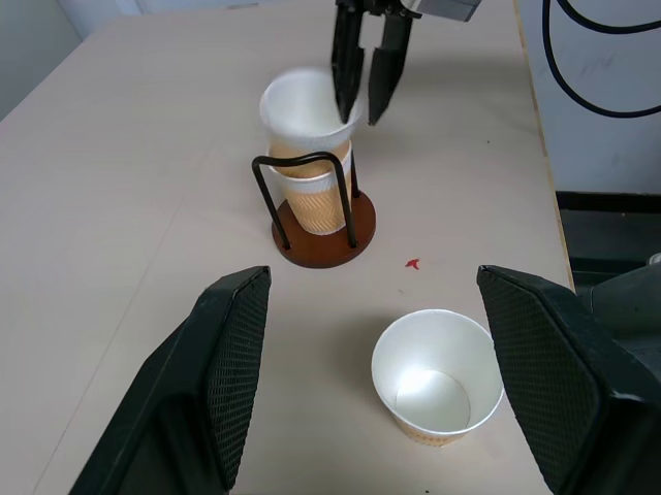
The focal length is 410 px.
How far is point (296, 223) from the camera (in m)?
0.41
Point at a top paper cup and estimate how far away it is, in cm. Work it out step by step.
Pixel: (300, 113)
Endpoints: (265, 92), (356, 125)
Size in pixels = √((356 − 265)² + (125 − 92)²) = 97 px
True size ≈ 7.5 cm
Depth = focal length × true size / size in pixels = 410 × 7.5 / 97 = 31.7 cm
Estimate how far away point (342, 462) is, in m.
0.28
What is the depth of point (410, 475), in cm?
27.6
